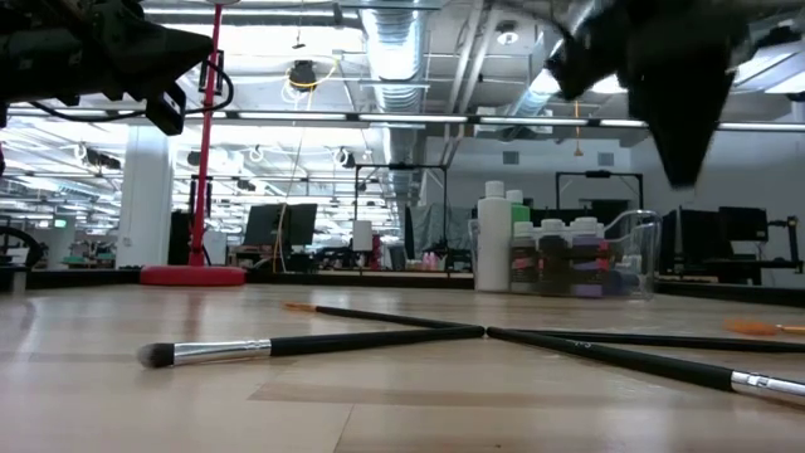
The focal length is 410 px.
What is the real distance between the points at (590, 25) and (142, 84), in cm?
36.9
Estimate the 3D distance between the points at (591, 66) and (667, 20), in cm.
8.1
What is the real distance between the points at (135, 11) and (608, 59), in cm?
43.4
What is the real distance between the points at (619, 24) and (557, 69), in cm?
4.9
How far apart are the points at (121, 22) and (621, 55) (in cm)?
40.1
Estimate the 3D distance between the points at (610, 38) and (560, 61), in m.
0.036
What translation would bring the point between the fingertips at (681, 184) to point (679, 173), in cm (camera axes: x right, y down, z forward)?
-1.7, -0.5, -2.4
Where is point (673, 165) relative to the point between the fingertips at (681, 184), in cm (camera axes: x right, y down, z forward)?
-2.2, -1.0, -2.4
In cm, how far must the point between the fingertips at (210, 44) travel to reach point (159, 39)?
4.0
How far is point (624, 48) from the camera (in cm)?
29.1
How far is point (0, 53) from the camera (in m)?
0.337
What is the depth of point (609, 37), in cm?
29.2
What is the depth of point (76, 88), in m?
0.359
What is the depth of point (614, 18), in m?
0.298
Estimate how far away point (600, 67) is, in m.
0.312
